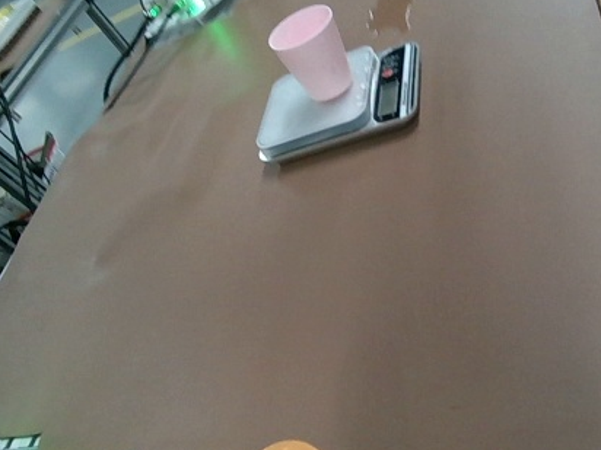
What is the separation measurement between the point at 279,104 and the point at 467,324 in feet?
1.345

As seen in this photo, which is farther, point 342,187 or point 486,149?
point 342,187

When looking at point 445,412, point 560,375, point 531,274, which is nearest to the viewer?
point 560,375

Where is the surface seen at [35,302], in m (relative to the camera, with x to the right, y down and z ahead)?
(-0.358, 0.106, 0.793)

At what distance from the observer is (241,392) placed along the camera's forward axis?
50.5 cm

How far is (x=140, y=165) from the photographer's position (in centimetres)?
90.0

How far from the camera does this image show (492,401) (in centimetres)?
38.1

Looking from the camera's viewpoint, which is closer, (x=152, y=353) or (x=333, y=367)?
(x=333, y=367)

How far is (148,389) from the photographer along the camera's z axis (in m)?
0.569

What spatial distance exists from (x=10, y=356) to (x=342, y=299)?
47.3 centimetres

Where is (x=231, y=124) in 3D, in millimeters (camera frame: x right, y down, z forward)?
(-98, -144, 838)

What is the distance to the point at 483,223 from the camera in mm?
488

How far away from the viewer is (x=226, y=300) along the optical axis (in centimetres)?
59.6

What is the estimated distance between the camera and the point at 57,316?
0.743 m

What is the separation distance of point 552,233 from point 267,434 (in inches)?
11.30

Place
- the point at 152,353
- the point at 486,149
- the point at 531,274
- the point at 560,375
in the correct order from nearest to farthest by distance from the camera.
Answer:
the point at 560,375
the point at 531,274
the point at 486,149
the point at 152,353

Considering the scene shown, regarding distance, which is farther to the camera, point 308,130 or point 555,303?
point 308,130

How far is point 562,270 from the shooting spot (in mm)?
418

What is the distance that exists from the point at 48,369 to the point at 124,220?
22.8 centimetres

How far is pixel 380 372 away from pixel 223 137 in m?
0.483

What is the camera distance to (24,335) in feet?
2.470

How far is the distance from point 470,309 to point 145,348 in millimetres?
355

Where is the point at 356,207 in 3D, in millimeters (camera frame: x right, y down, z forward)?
(59, -18, 586)
